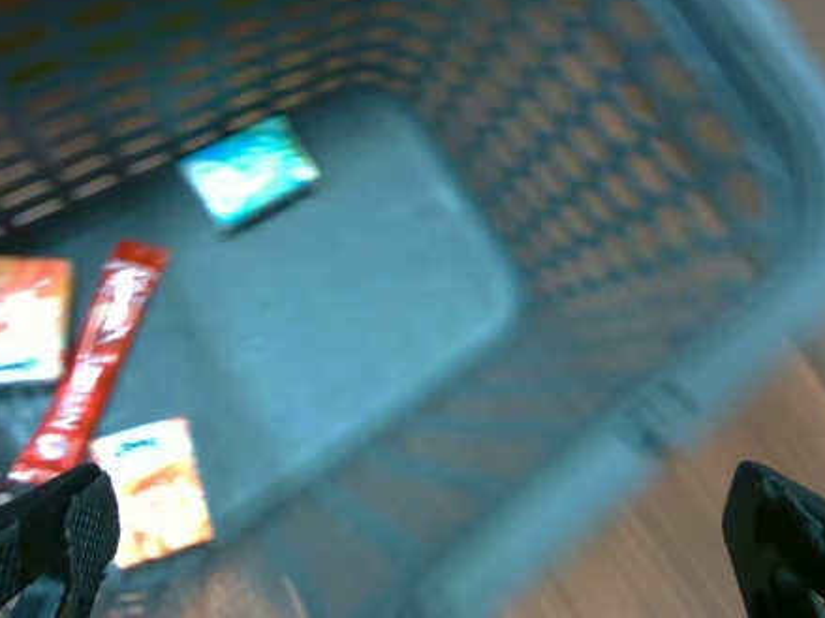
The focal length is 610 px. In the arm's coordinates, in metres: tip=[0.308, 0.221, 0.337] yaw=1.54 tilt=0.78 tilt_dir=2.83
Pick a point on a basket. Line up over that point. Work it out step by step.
Basket: at (440, 354)
Going straight down, the gripper lands at: (285, 467)
Gap right in the picture ≈ 0.104 m
Gap up in the picture ≈ 0.079 m
Picture right, in the arm's axes = (cos(yaw), sin(yaw)) = (cos(1.54), sin(1.54)) = (0.031, 1.000)
Picture up, in the arm's axes = (-sin(yaw), cos(yaw)) = (-1.000, 0.031)
Move = gap right × picture right + gap up × picture up = 0.104 × (0.031, 1.000) + 0.079 × (-1.000, 0.031) = (-0.076, 0.106) m
Goal = tip + move = (0.308, 0.221) + (-0.076, 0.106) = (0.232, 0.327) m
Distance to move = √((-0.076)² + 0.106²) = 0.130 m
Already lined up (within 0.02 m)? 0.130 ≥ 0.02, so no
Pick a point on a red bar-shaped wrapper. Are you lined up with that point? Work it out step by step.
Red bar-shaped wrapper: at (55, 451)
Going straight down, the gripper lands at: (285, 467)
Gap right in the picture ≈ -0.132 m
Gap up in the picture ≈ 0.007 m
Picture right, in the arm's axes = (cos(yaw), sin(yaw)) = (cos(1.54), sin(1.54)) = (0.031, 1.000)
Picture up, in the arm's axes = (-sin(yaw), cos(yaw)) = (-1.000, 0.031)
Move = gap right × picture right + gap up × picture up = -0.132 × (0.031, 1.000) + 0.007 × (-1.000, 0.031) = (-0.011, -0.132) m
Goal = tip + move = (0.308, 0.221) + (-0.011, -0.132) = (0.297, 0.089) m
Distance to move = √((-0.011)² + (-0.132)²) = 0.132 m
Lined up (within 0.02 m)? 0.132 ≥ 0.02, so no
